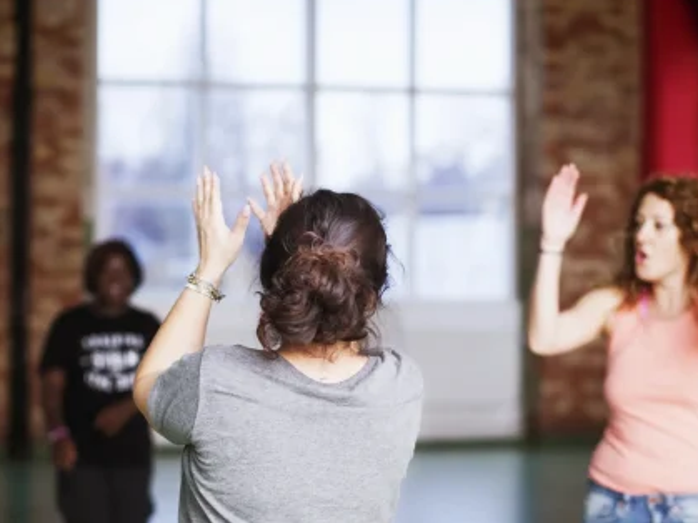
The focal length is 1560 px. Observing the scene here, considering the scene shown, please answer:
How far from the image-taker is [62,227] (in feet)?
34.8

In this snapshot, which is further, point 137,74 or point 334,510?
point 137,74

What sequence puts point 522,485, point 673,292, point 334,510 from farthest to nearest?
point 522,485 → point 673,292 → point 334,510

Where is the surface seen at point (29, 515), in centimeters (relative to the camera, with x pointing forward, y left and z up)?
(776, 160, -127)

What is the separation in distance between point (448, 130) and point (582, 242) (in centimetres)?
128

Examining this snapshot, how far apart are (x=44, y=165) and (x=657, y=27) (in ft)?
15.3

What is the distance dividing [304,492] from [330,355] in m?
0.18

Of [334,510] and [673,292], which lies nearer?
[334,510]

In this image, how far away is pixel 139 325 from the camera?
4810mm

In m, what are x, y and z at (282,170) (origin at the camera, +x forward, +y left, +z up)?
(2.23, 0.10, 0.13)

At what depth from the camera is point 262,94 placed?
36.7 feet

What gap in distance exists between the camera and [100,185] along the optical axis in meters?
10.9

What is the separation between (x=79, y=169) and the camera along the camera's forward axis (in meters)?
10.7

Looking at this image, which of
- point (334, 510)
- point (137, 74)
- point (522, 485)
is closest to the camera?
point (334, 510)

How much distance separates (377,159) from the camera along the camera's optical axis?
1142cm

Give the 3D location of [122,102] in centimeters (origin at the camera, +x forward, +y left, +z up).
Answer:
(1096, 159, 112)

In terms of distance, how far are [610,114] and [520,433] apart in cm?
249

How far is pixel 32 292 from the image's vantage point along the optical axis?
34.5 feet

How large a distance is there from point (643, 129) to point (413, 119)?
1.77 meters

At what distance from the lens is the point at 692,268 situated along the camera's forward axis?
3.21 metres

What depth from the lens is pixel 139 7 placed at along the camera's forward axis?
431 inches

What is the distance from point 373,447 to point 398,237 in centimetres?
949

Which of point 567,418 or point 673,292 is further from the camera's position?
point 567,418
